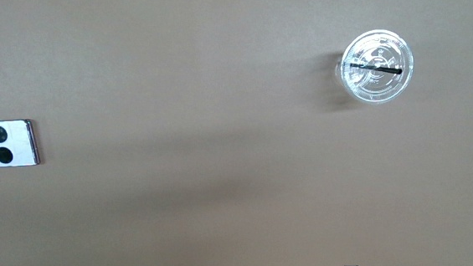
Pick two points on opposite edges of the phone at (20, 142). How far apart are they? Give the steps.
Real size ≈ 8.8 cm
Edge pixels: (20, 120), (20, 166)
Size in pixels = 166 - 120 = 46 px
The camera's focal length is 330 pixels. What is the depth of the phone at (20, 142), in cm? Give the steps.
Depth = focal length * real size / size in pixels = 330 * 8.8 / 46 = 63.1 cm
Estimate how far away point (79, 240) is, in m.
0.66
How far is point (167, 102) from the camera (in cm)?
59.4
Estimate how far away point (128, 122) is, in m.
0.60
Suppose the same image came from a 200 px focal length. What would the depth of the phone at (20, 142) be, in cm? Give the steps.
Depth = focal length * real size / size in pixels = 200 * 8.8 / 46 = 38.3 cm
